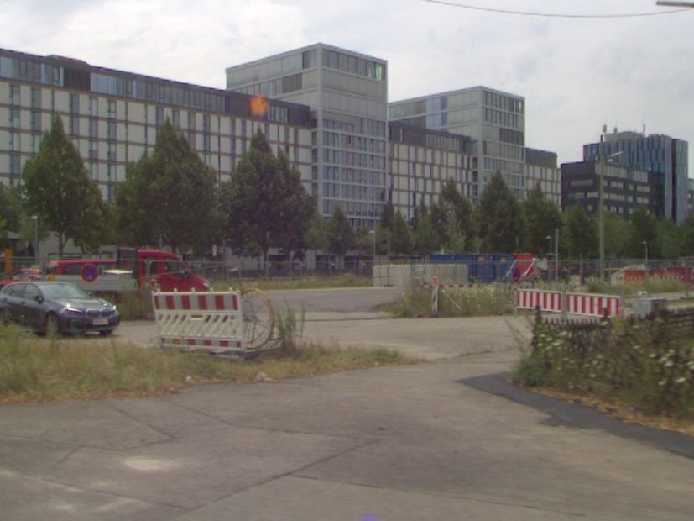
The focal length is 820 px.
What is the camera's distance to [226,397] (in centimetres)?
941

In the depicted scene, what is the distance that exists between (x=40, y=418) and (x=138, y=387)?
199cm

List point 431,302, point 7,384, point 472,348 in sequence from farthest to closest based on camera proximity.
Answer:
point 431,302
point 472,348
point 7,384

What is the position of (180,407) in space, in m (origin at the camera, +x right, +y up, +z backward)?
(-1.76, -1.49, -8.55)

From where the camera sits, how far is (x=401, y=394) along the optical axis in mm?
9965

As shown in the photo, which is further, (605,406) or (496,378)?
(496,378)

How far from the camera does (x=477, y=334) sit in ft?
71.0

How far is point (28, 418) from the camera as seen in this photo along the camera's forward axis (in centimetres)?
779

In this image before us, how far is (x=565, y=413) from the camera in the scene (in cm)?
853

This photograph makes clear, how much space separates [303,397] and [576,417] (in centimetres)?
303

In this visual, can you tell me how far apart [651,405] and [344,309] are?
84.9ft

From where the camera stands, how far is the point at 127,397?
30.7 feet

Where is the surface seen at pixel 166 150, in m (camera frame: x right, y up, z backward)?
(-14.57, 8.45, -65.55)

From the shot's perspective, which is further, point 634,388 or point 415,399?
point 415,399

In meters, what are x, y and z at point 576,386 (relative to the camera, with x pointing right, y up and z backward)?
(2.64, -1.40, -9.65)

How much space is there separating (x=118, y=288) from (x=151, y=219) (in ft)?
112

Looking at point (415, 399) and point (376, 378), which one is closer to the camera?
point (415, 399)

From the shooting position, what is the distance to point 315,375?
11.9 metres

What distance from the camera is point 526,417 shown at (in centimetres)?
834

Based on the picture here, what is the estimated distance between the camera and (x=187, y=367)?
11.3 m

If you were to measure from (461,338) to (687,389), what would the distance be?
485 inches

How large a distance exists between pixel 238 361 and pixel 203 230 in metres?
54.7

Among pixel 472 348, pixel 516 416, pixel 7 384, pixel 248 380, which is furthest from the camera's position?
pixel 472 348
